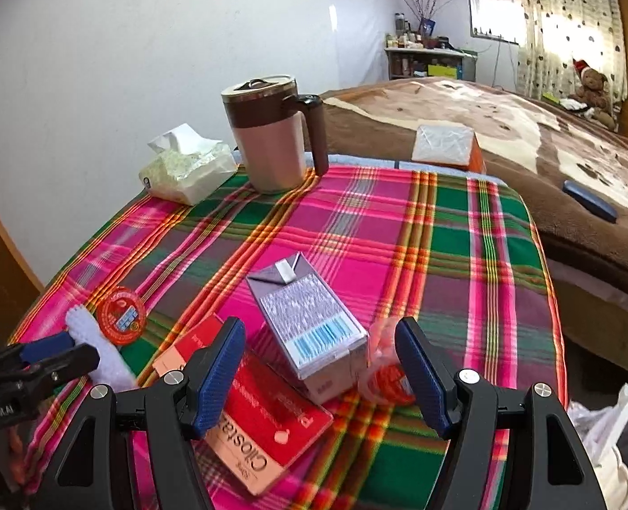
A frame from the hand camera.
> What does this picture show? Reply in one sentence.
A gripper reaches over a table with a bright plaid cloth holding boxes, a lidded mug and other small items, with a bed behind it in a bedroom.
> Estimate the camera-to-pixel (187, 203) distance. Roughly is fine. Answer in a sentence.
The depth is 0.33 m.
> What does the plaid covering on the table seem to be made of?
Woven fabric
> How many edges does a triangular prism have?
A triangular prism has nine edges.
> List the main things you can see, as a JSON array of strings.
["lidded mug", "pack of tissues", "red and orange box", "grey and white carton", "round red items", "plaid tablecloth", "bed with brown blanket", "teddy bear", "curtain", "shelf", "gripper"]
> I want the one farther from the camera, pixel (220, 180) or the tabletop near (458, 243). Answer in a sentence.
Pixel (220, 180) is the farther one.
